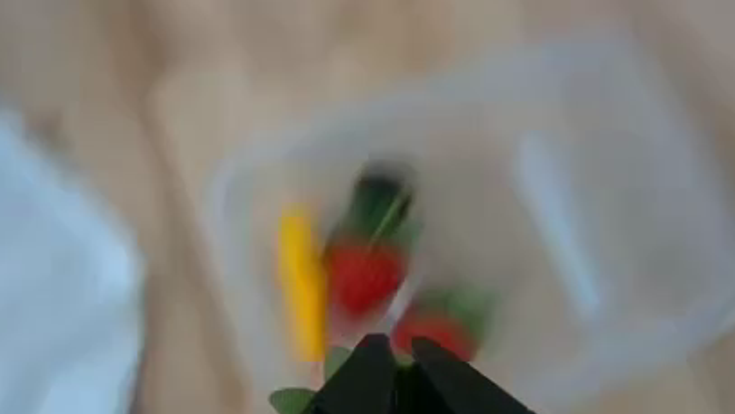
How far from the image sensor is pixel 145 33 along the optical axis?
318mm

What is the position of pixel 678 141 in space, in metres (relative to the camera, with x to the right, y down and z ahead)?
(0.141, -0.029, 0.273)

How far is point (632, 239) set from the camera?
0.264 meters

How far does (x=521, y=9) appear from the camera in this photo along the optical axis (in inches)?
12.00

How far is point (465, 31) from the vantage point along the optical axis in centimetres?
30.2

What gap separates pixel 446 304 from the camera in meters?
0.254

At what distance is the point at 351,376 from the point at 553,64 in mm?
244

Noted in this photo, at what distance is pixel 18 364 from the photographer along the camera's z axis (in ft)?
0.857

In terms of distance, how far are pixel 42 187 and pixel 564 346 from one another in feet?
0.856

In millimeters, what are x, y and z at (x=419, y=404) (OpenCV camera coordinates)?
(8, 29, 85)

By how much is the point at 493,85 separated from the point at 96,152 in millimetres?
199

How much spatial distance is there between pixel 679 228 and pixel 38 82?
1.066 feet

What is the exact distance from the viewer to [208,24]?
318mm

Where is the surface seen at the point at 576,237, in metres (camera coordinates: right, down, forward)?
(0.093, 0.014, 0.265)

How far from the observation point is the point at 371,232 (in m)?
0.259

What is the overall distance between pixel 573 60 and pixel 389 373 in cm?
24.5

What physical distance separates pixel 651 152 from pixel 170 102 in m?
0.232

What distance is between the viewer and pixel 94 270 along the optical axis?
27.7 cm
